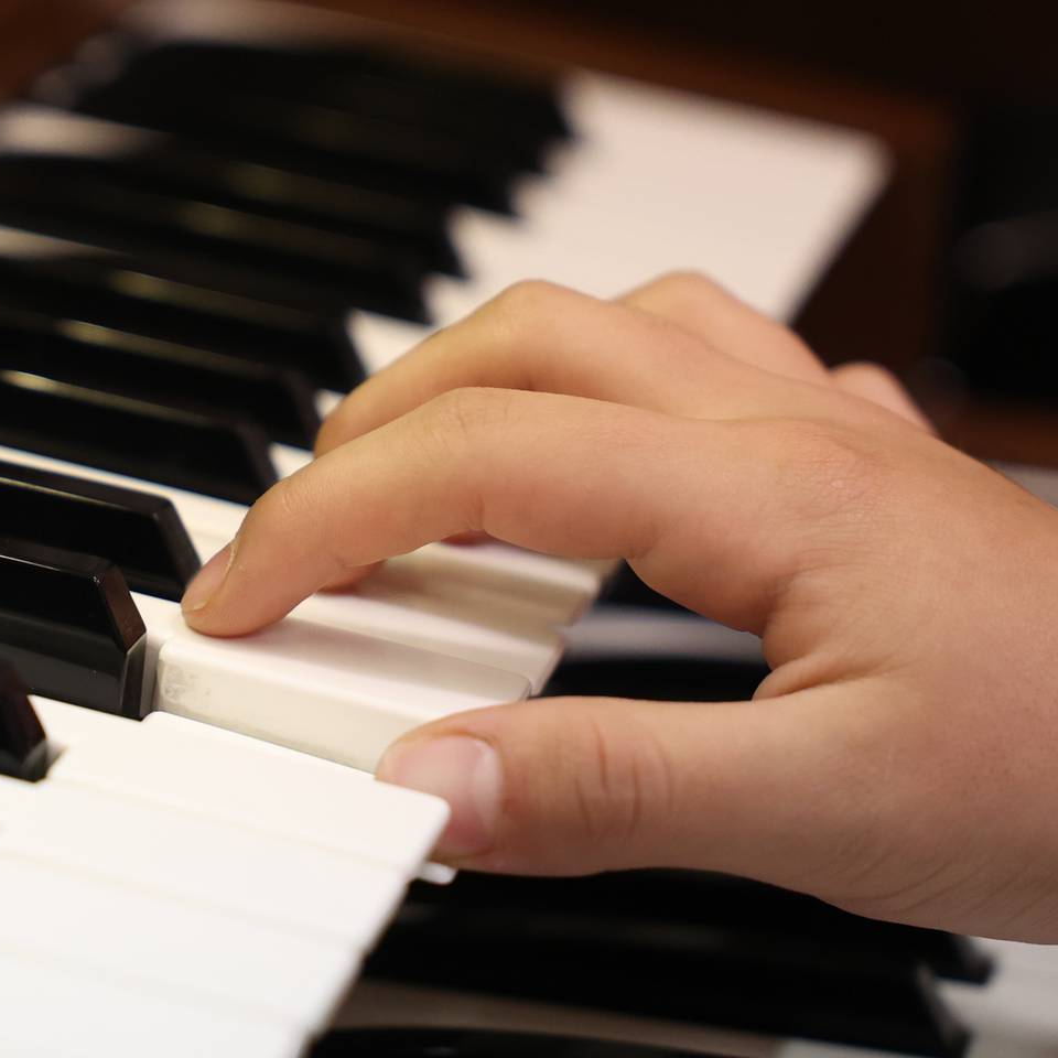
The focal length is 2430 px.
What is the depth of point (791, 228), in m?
0.388
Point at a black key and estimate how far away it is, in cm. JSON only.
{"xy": [709, 914], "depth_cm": 29.5}
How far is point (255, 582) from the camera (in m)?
0.254
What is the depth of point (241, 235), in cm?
34.7
